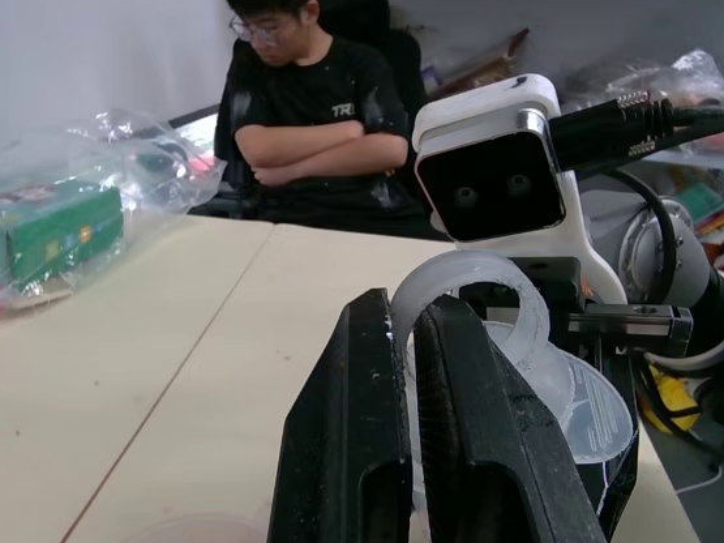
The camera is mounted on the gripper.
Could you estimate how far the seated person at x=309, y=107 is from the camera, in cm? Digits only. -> 108.5
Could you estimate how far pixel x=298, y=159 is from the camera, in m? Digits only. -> 1.081
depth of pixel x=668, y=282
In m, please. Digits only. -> 0.241
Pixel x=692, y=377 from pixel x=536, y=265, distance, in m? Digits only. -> 0.194
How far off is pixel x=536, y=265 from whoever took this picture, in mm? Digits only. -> 182
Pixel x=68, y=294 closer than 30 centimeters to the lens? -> No
